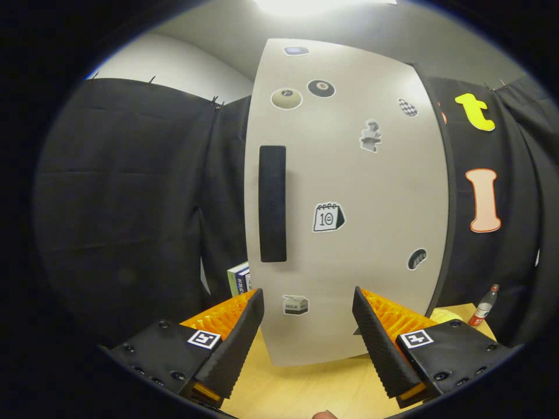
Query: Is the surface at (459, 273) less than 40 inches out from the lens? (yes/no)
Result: Yes.
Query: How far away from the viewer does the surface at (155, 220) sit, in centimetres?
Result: About 76.7 centimetres.
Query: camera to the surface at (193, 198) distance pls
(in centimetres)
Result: About 89.7 centimetres.
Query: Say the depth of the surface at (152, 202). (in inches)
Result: About 30.1 inches.
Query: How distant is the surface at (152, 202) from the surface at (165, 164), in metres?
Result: About 0.220 metres.
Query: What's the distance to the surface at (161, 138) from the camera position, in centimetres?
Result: About 77.8 centimetres.
